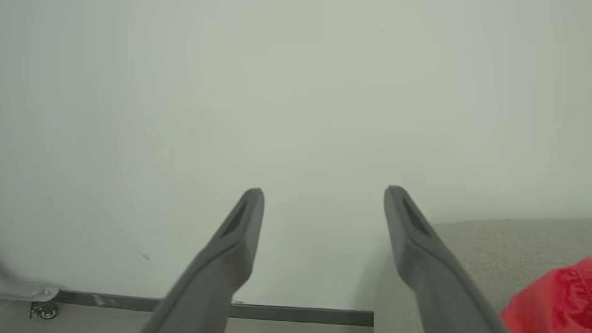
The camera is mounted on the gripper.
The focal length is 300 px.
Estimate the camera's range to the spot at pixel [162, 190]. Roughly 57.7 cm
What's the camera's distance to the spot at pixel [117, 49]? Roughly 47.2 cm
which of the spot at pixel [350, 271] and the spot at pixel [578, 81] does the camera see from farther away The spot at pixel [350, 271]
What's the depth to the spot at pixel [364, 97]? Roughly 42.8 cm
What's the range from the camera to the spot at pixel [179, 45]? Roughly 45.0 cm
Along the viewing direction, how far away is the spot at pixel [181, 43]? Roughly 44.8 cm
